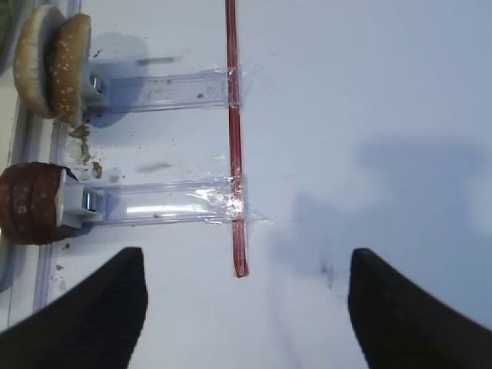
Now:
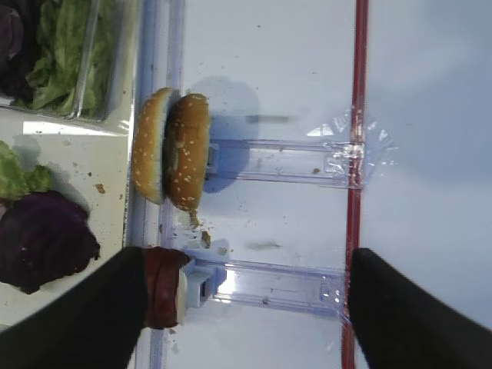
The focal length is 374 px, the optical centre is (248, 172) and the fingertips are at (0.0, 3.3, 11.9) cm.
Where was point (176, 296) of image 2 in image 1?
[56, 196]
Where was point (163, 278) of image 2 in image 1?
[42, 179]
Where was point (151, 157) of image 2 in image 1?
[29, 41]
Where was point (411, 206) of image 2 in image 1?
[283, 116]
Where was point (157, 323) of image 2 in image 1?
[34, 226]
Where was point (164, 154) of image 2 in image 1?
[45, 51]
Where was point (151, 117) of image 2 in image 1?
[33, 14]
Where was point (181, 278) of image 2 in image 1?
[63, 182]
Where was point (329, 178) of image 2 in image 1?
[211, 101]
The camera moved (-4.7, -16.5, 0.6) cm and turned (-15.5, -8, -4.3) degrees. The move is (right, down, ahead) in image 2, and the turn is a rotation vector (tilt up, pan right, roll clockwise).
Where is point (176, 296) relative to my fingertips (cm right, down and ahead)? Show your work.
In image 1: (56, 196)
Lens distortion: small
Corrected for the turn = (56, 196) rotated by (15.5, 8, 4.3) degrees = (117, 83)
Disparity in y = 83 − 296 = -213 px
Pixels from centre = 83 − 172 = -89 px
Depth = (focal length × move down − pixels from centre × move ahead) / disparity = (374 × (-16.5) − (-89) × 0.6) / (-213) = (-6171 − (-53.4)) / (-213) = -6117.6 / (-213) = 28.7 cm
Right of the camera = (x − centre x) × depth / focal length = (176 − 248) × 28.7 / 374 = -5.5 cm
Down from the camera = (y − centre y) × depth / focal length = (296 − 172) × 28.7 / 374 = 9.5 cm
Offset = (right, down, depth) − fingertips = (-5.5, 9.5, 28.7) − (0.0, 3.3, 11.9) = (-5.5, 6.2, 16.8) cm
Would closing now pinch that exact spot? no
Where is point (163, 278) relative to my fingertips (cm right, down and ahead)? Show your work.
In image 1: (42, 179)
Lens distortion: small
Corrected for the turn = (42, 179) rotated by (15.5, 8, 4.3) degrees = (104, 65)
Disparity in y = 65 − 278 = -213 px
Pixels from centre = 65 − 172 = -107 px
Depth = (focal length × move down − pixels from centre × move ahead) / disparity = (374 × (-16.5) − (-107) × 0.6) / (-213) = (-6171 − (-64.2)) / (-213) = -6106.8 / (-213) = 28.7 cm
Right of the camera = (x − centre x) × depth / focal length = (163 − 248) × 28.7 / 374 = -6.5 cm
Down from the camera = (y − centre y) × depth / focal length = (278 − 172) × 28.7 / 374 = 8.1 cm
Offset = (right, down, depth) − fingertips = (-6.5, 8.1, 28.7) − (0.0, 3.3, 11.9) = (-6.5, 4.8, 16.8) cm
Would closing now pinch that exact spot? no
